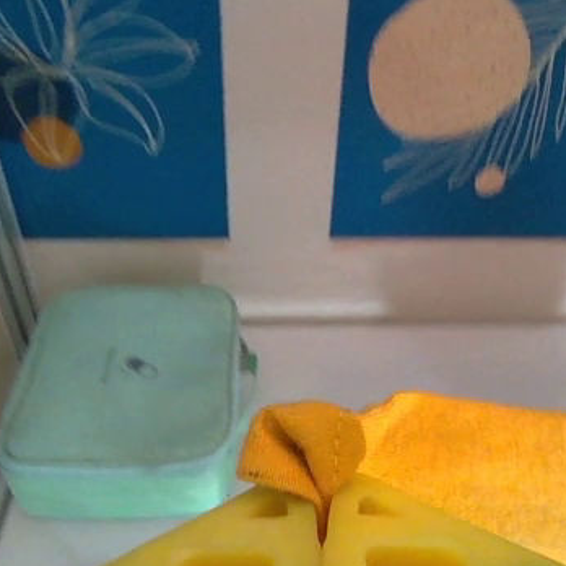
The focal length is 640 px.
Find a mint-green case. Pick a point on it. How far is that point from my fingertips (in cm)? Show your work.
Where the fingertips would meet: pixel (325, 510), depth: about 9.4 cm
Mint-green case: pixel (124, 423), depth: about 62.5 cm
Ahead = object depth - fingertip depth = 62.5 - 9.4 = 53.1 cm
Right of the fingertips: about -18.8 cm
Down from the fingertips: about 11.3 cm
Distance = sqrt(ahead^2 + right^2 + down^2) = sqrt(53.1^2 + (-18.8)^2 + 11.3^2) = 57.5 cm
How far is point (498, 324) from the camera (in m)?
0.890
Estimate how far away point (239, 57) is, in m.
0.648
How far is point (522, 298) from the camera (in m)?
0.886
